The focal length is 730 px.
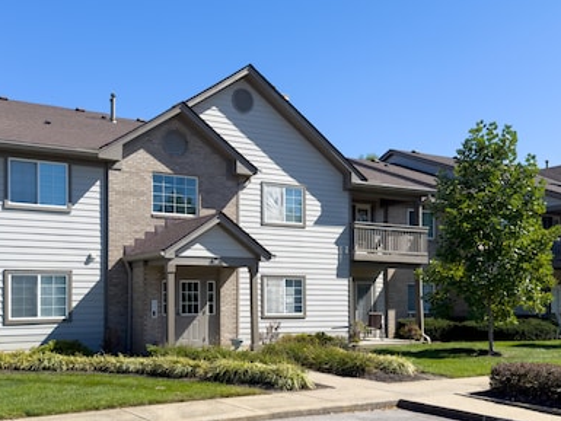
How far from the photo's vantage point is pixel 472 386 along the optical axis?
15.6m

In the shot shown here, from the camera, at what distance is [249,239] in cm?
2086

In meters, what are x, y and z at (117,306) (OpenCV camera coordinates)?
(-4.68, 2.76, 20.76)

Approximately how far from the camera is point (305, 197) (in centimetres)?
2551

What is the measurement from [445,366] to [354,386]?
163 inches

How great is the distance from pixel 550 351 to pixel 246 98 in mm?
12504

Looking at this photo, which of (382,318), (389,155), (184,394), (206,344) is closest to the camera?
(184,394)

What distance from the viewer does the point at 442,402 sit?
1353cm

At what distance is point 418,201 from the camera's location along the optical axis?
2844 cm

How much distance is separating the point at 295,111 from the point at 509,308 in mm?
9280

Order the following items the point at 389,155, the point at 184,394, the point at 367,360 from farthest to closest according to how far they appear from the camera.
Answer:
the point at 389,155 > the point at 367,360 > the point at 184,394

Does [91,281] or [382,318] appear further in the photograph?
[382,318]

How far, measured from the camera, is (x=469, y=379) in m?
16.8

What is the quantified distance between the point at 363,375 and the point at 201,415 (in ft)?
20.2

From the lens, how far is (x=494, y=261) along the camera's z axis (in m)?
21.7

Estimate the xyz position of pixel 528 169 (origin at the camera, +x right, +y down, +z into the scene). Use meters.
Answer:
(7.30, -1.21, 22.27)

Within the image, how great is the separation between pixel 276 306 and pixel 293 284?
1058 millimetres

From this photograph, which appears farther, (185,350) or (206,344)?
(206,344)

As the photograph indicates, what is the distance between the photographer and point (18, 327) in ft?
62.4

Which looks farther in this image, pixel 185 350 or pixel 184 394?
pixel 185 350

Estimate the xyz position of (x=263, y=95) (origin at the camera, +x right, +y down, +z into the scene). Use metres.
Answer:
(-0.60, -3.91, 24.89)

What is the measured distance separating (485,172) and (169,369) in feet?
38.1

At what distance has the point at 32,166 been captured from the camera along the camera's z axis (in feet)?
64.3
